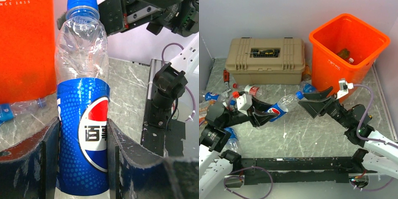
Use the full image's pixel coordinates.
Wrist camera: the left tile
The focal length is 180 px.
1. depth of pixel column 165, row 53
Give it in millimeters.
It's 795 mm away.
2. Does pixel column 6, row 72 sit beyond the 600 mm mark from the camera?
no
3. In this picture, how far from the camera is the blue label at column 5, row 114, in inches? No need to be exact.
Somewhere near 19 in.
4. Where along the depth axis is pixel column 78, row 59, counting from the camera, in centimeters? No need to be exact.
Its depth is about 13 cm.
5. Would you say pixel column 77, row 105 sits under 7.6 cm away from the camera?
no
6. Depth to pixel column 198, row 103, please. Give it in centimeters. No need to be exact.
Its depth is about 65 cm.
